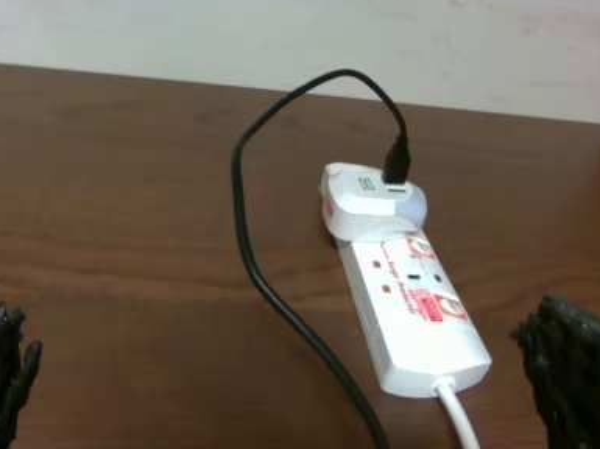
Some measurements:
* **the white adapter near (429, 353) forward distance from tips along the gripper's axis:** 0.134 metres
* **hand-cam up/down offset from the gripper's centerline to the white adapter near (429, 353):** down by 0.133 metres
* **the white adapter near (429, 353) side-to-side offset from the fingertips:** right by 0.088 metres
